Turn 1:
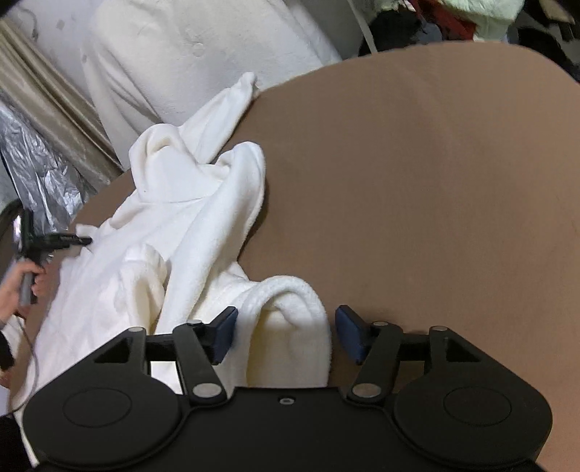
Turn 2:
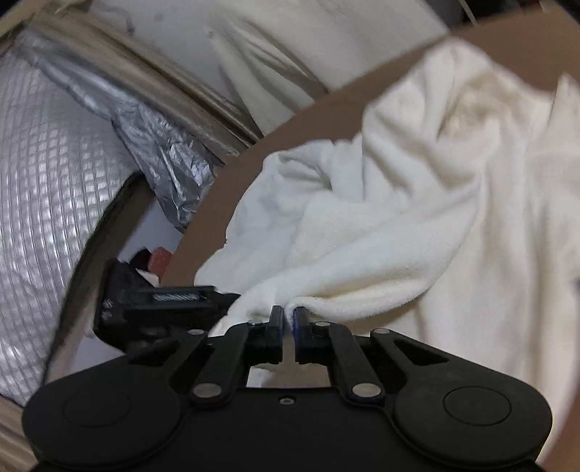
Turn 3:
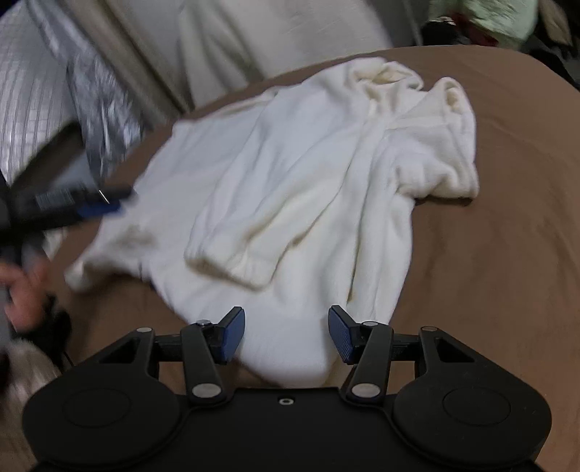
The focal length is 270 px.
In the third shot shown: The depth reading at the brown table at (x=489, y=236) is 176mm.
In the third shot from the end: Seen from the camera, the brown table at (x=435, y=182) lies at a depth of 176mm.
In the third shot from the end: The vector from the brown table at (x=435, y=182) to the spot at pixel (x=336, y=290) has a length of 111mm.
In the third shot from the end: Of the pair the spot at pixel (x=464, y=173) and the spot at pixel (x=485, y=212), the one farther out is the spot at pixel (x=464, y=173).
